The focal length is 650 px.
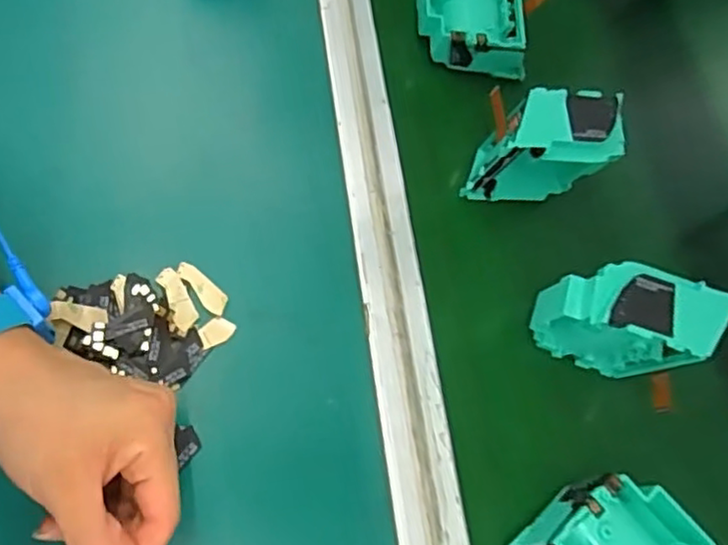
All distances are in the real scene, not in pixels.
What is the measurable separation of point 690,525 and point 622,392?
7.8 cm

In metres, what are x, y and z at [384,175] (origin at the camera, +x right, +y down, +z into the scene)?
(0.010, -0.064, 0.425)

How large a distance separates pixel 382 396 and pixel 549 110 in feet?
0.608

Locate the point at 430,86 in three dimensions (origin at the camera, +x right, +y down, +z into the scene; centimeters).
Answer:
(4.3, -13.3, 46.4)

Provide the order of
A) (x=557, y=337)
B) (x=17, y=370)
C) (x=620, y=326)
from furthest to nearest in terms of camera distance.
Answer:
1. (x=557, y=337)
2. (x=620, y=326)
3. (x=17, y=370)

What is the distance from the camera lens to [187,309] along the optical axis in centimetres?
36.5

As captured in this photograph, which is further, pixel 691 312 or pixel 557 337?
pixel 557 337

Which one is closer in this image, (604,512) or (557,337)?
(604,512)

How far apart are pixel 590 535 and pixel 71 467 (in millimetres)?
251

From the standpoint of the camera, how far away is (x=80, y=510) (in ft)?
0.822

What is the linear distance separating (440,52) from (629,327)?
8.31 inches

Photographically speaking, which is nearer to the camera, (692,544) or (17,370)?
(17,370)

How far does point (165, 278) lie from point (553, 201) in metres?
0.256

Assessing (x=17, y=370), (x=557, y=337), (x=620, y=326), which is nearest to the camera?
(x=17, y=370)

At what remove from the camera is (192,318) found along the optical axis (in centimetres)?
36.6

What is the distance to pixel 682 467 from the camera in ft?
1.419

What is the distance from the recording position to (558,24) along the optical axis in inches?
22.22

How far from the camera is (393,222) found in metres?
0.418

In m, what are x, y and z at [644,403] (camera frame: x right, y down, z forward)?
(0.158, 0.073, 0.440)

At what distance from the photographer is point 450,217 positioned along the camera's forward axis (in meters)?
0.442

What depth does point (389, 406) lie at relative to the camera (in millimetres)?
383

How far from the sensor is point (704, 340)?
1.204 feet
